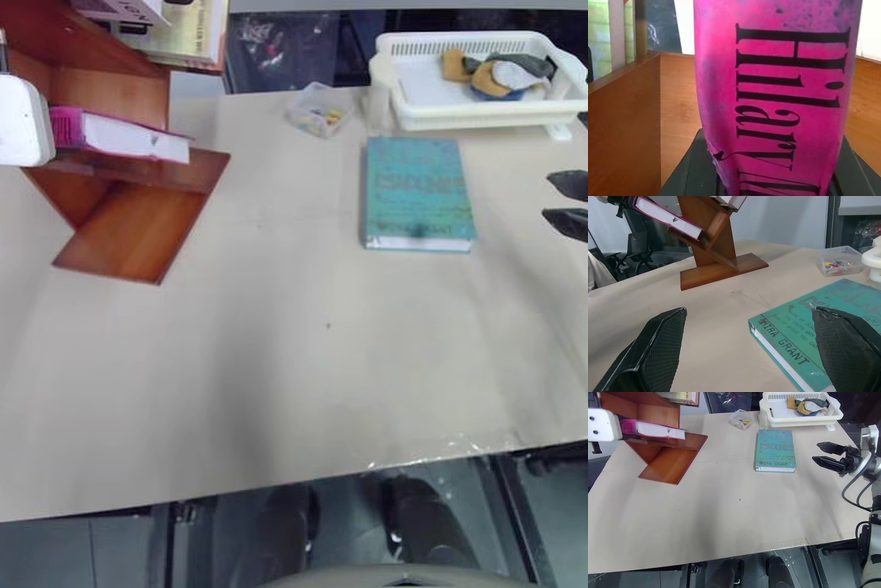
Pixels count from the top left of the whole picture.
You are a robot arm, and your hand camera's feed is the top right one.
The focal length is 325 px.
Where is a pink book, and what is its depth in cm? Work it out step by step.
Location: (783, 115)
Opposite edges: (703, 124), (844, 126)
Apparent size = √((844 - 703)² + (126 - 124)²) = 141 px
Physical size ≈ 2.7 cm
Depth = focal length × physical size / apparent size = 325 × 2.7 / 141 = 6.2 cm
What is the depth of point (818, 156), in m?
0.06
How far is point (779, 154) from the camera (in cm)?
6.2
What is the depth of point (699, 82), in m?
0.06
